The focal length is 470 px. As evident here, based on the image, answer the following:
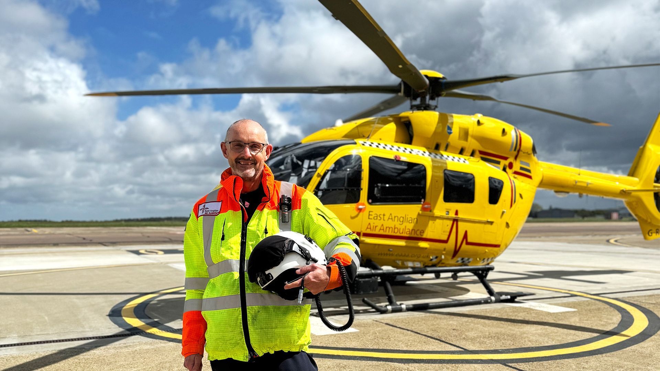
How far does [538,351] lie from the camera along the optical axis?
549 cm

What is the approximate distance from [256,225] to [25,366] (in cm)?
385

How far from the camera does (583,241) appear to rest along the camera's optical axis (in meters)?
27.7

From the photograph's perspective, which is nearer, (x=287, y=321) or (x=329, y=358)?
(x=287, y=321)

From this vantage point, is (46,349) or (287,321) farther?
(46,349)

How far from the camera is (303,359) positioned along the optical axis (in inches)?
95.1

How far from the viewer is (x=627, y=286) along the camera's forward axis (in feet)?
34.8

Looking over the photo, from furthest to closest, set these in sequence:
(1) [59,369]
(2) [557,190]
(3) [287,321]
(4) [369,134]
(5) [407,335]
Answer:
(2) [557,190] > (4) [369,134] > (5) [407,335] > (1) [59,369] > (3) [287,321]

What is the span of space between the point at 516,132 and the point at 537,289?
3.47m

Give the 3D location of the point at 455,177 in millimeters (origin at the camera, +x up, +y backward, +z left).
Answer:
(156, -8656, -2314)

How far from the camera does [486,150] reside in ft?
30.6

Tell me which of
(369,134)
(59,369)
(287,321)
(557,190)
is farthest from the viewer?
(557,190)

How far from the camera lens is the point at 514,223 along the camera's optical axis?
943 cm

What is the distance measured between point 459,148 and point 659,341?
448 cm

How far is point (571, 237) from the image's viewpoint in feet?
103

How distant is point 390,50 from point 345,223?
9.04 ft

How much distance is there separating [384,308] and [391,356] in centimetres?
227

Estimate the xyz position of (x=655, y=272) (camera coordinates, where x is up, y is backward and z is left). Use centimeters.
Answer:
(-245, -1322, -917)

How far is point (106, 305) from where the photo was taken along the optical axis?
7.95m

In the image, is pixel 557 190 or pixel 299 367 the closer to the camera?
pixel 299 367

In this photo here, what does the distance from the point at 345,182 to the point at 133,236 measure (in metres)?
24.3

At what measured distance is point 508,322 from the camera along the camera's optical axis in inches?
275

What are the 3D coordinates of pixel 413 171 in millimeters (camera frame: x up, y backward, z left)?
(251, -8234, -1464)
